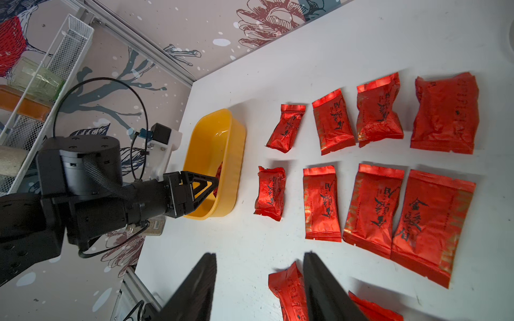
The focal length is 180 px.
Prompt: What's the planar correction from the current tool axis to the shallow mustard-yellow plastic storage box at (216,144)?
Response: To center the shallow mustard-yellow plastic storage box at (216,144) on the tool axis, the gripper moves 120 millimetres left and 108 millimetres down.

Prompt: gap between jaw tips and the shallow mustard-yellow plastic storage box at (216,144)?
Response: The shallow mustard-yellow plastic storage box at (216,144) is 447 millimetres away.

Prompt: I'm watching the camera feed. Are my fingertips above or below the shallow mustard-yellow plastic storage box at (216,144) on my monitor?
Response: The fingertips appear below the shallow mustard-yellow plastic storage box at (216,144) in the picture.

